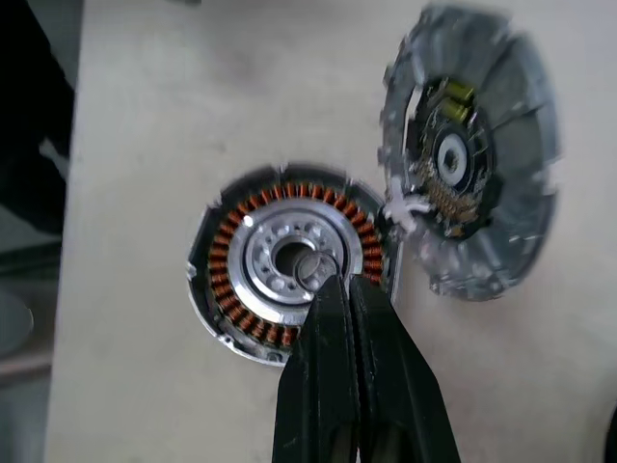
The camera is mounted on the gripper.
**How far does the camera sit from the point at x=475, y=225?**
Close to 111mm.

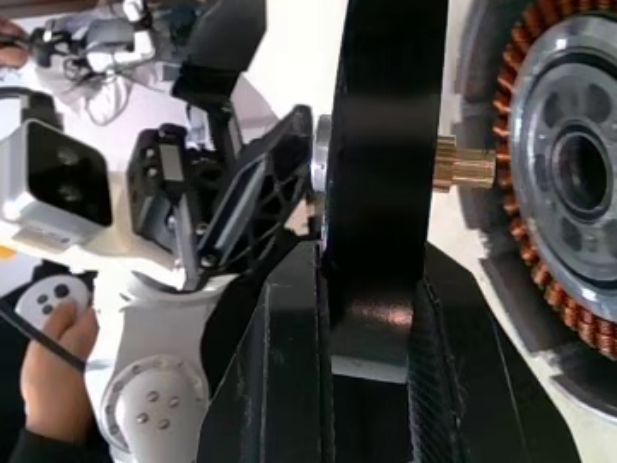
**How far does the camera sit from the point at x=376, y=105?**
Close to 87mm.

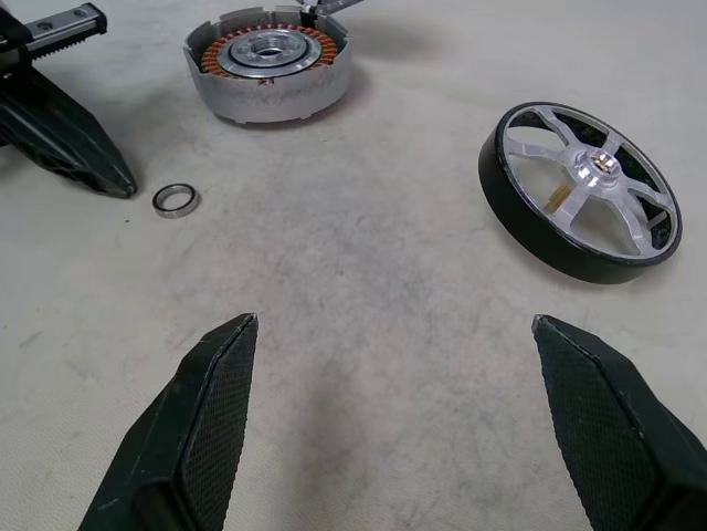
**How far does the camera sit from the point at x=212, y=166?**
Close to 193mm.

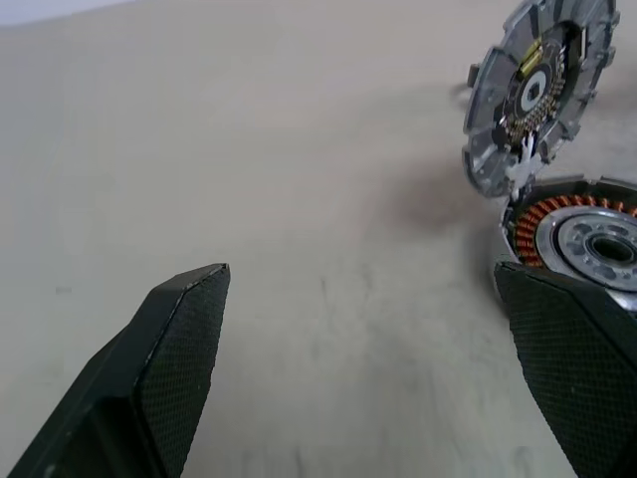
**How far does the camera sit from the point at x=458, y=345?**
Close to 165mm.

